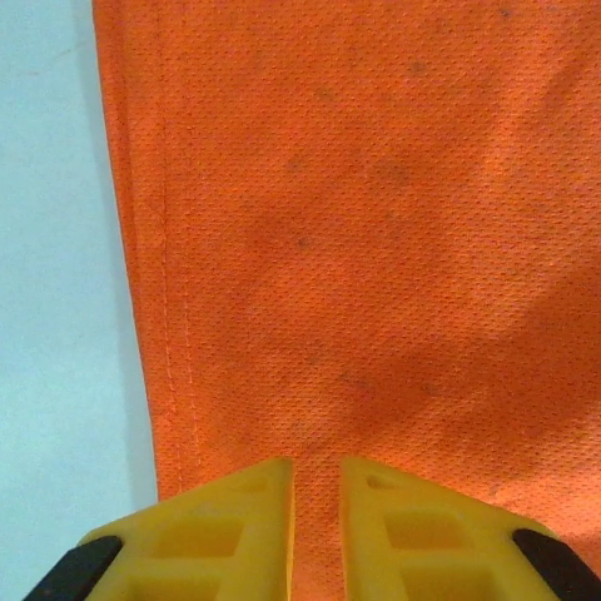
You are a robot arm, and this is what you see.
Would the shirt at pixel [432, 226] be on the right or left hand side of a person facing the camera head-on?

left

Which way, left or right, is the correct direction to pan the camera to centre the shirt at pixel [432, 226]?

right

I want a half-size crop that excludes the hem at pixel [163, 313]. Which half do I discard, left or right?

left

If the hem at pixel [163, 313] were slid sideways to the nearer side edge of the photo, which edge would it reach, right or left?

left

